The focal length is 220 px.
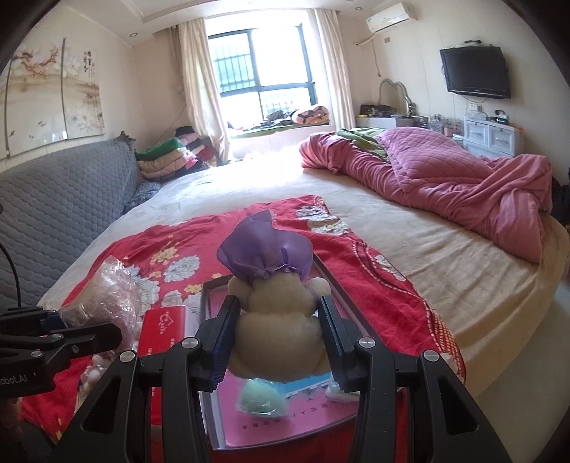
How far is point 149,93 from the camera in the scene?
2.034 meters

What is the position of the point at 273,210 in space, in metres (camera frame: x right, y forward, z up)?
(-0.023, 0.711, 0.109)

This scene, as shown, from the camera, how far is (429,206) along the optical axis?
0.528 meters

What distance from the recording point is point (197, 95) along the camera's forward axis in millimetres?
2127

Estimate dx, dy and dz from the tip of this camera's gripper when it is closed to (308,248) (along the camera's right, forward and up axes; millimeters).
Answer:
(17, 12, 34)

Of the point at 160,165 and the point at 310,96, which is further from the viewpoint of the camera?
the point at 310,96

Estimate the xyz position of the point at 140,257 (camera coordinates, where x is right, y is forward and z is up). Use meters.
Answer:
(-0.448, 0.602, -0.043)

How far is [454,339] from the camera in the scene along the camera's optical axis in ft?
0.719

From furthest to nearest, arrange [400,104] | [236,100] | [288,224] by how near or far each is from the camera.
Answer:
[236,100], [400,104], [288,224]

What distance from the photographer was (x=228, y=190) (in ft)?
3.493

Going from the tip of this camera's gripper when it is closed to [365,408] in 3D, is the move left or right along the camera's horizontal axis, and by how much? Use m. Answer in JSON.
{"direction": "right", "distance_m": 0.023}

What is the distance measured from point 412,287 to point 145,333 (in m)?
0.412

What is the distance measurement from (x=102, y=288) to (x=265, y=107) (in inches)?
149.86

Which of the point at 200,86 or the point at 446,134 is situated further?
the point at 200,86

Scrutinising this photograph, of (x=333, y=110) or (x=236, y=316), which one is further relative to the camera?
(x=333, y=110)

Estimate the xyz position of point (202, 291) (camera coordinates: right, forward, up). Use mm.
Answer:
(-142, 378, -86)

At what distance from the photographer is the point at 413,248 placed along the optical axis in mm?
422

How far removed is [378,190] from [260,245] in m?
0.716

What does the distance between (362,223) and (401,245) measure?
0.150 metres

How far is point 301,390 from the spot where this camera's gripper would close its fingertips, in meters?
0.175

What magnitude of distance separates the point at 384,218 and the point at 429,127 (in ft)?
7.335

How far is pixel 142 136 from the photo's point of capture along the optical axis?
6.956 ft

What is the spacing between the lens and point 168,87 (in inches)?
81.71

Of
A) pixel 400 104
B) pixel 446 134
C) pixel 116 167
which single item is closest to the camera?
pixel 116 167

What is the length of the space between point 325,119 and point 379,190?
8.588ft

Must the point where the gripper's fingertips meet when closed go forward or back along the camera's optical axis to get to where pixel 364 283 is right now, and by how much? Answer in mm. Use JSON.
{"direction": "forward", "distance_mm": 236}

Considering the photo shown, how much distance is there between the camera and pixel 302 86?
3.030 metres
